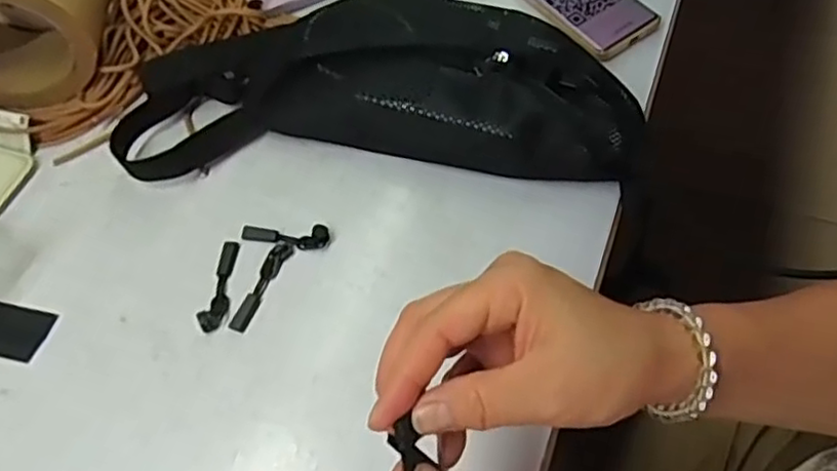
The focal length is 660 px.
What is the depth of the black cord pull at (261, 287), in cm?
42.5
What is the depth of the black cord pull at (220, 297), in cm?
42.3
